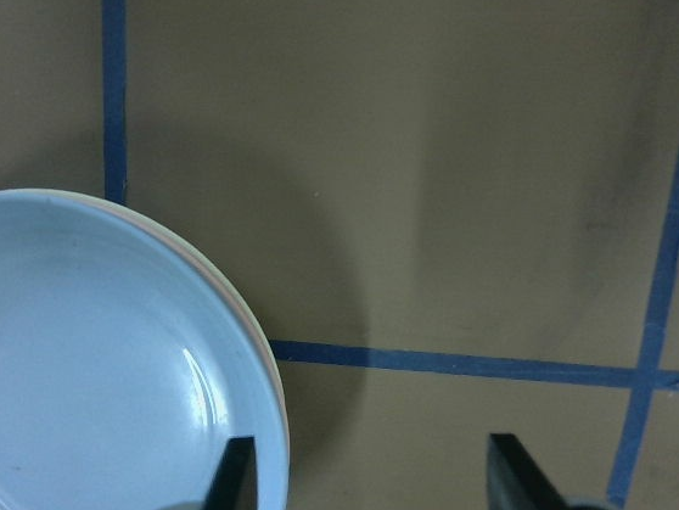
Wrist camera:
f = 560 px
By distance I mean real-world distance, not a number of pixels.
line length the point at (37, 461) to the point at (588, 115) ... 0.304 m.
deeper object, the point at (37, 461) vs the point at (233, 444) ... The point at (37, 461).
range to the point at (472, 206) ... 0.264 m.
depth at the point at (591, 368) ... 0.275 m.
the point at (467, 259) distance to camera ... 0.268 m.
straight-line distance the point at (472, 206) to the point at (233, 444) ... 0.165 m.
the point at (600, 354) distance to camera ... 0.273 m.
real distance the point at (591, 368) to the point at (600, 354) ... 0.008 m.
